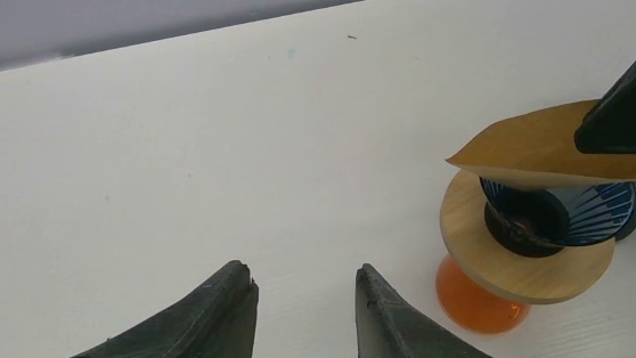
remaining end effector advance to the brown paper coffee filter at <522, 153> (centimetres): 11.1
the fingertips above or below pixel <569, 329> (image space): above
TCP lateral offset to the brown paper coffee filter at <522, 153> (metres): 0.112 to the right
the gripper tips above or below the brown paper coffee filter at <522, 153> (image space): below
